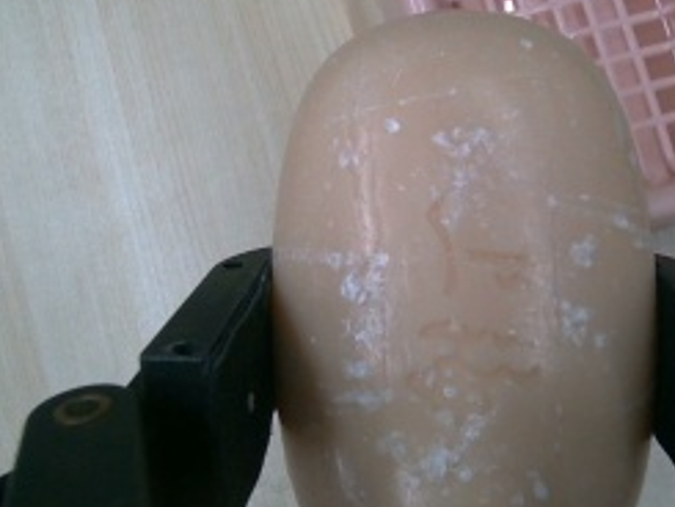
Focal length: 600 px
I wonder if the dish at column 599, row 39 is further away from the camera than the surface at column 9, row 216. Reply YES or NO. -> NO
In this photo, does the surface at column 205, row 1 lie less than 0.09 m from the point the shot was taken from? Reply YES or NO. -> NO
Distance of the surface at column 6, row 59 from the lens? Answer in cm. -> 18.9 cm
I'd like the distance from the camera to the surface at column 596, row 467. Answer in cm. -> 7.0 cm
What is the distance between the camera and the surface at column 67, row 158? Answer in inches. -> 7.3 in
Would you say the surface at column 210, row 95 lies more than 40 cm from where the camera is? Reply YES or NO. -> NO
